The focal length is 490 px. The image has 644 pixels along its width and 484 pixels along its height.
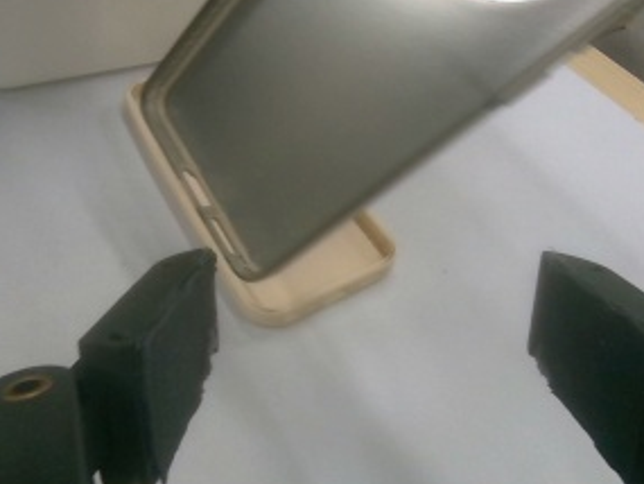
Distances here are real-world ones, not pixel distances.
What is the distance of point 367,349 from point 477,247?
8.8cm

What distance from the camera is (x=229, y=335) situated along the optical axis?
206mm

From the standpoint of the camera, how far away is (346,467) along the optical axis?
0.182 metres

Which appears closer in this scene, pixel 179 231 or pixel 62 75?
pixel 179 231

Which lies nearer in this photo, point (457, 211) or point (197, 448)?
point (197, 448)

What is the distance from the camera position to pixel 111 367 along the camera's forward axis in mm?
66

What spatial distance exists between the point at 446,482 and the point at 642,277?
6.50 inches

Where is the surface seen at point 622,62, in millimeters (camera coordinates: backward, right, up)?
(-1821, 1132, 677)

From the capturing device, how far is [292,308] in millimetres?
213

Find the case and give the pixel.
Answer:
(362,100)

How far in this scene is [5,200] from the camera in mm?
228

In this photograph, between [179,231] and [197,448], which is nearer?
[197,448]

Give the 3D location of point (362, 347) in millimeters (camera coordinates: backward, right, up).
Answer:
(-212, 18, -46)

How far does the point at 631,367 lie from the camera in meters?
0.070

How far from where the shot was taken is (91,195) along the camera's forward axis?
9.34 inches

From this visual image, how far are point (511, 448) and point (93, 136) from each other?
24.8cm

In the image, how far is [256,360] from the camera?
7.94 inches

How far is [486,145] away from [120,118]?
216mm
